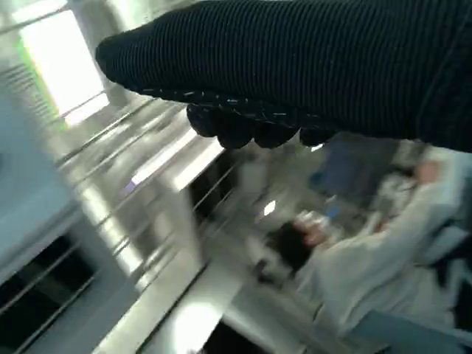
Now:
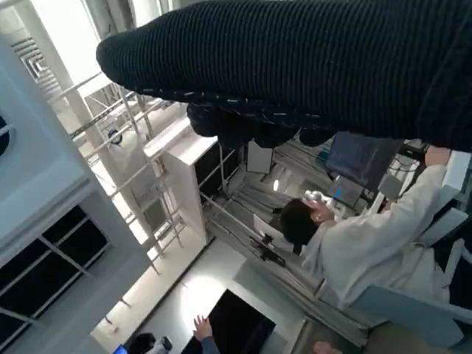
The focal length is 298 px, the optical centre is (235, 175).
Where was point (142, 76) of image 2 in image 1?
on the gripper
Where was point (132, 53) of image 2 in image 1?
on the gripper
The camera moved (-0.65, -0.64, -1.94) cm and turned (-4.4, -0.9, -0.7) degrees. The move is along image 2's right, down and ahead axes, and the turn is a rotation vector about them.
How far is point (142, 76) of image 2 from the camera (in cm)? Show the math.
In image 1: it moves with the camera, so can't triangulate
Estimated depth ≈ 8.4 cm
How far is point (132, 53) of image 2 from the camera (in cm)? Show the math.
In image 1: it moves with the camera, so can't triangulate
Estimated depth ≈ 8.3 cm
